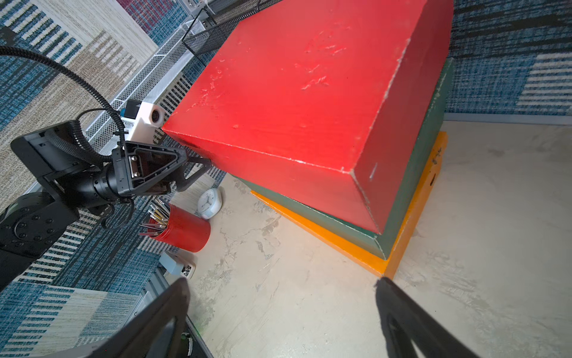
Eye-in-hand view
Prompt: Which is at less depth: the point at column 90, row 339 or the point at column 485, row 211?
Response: The point at column 485, row 211 is closer to the camera.

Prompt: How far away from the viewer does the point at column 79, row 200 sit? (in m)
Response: The point at column 79, row 200 sits about 0.295 meters away.

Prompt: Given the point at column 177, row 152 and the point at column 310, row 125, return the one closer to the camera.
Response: The point at column 310, row 125 is nearer.

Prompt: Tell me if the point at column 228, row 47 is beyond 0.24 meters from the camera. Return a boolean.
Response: True

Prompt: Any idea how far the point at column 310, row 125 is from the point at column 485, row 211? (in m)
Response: Around 0.408 meters.

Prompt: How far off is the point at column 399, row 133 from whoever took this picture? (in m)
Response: Somewhere near 0.165 meters.

